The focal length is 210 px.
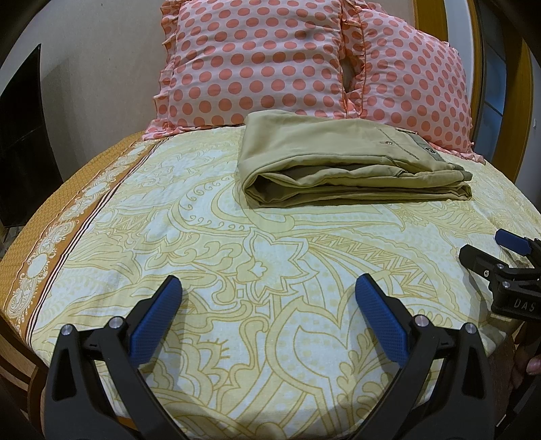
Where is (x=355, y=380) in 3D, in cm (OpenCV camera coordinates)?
(4.1, 7.6, 7.1)

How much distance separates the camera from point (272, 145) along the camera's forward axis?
0.252 meters

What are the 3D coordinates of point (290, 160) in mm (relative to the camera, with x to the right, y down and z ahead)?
(16, -49, 162)

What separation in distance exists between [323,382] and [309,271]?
0.224 feet

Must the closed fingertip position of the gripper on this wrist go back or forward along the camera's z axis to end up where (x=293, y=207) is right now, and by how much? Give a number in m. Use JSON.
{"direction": "forward", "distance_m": 0.044}

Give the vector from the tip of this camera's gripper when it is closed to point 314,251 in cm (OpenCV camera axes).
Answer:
(3.0, -1.5, 0.6)

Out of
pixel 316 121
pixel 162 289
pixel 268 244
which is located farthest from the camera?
pixel 316 121

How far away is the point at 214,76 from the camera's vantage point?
34.9cm

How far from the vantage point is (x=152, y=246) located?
0.451 feet

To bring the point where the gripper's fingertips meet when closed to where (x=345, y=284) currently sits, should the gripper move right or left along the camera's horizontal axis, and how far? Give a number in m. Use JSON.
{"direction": "right", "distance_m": 0.046}

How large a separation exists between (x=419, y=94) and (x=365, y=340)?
0.533 m

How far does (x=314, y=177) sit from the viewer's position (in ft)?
0.541

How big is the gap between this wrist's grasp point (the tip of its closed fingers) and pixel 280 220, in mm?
48

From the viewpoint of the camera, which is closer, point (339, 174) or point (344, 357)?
point (344, 357)

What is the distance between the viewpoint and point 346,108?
40.5 cm

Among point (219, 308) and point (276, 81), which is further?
point (276, 81)

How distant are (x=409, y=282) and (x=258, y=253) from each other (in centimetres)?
10.5

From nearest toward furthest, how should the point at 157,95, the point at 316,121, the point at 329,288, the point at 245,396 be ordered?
the point at 245,396 → the point at 329,288 → the point at 316,121 → the point at 157,95

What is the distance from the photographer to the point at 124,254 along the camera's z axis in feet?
0.427

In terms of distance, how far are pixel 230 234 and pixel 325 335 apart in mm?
95

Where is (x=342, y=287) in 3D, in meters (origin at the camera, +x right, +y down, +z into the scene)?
(0.043, 0.039, 0.115)

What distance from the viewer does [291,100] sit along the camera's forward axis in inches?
14.75

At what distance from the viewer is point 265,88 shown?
36.4 cm

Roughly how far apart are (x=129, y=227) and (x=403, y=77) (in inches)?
22.94

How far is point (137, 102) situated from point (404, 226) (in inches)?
28.23

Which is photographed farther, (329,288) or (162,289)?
(329,288)

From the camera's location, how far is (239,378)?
0.076 m
